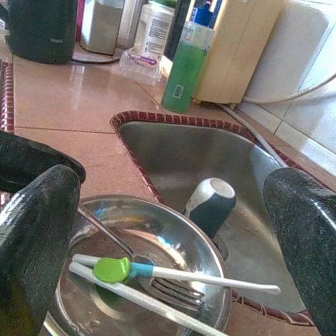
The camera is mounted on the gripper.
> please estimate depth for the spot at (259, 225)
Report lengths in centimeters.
58.1 centimeters or so.
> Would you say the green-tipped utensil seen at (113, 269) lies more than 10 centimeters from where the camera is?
Yes.
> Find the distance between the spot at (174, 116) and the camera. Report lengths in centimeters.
57.6 centimeters, roughly.
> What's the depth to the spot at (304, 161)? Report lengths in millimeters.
The spot at (304, 161) sits about 573 millimeters away.
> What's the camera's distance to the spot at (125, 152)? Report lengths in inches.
15.3 inches.
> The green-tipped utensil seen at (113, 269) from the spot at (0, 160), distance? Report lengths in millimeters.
About 108 millimeters, straight-line.
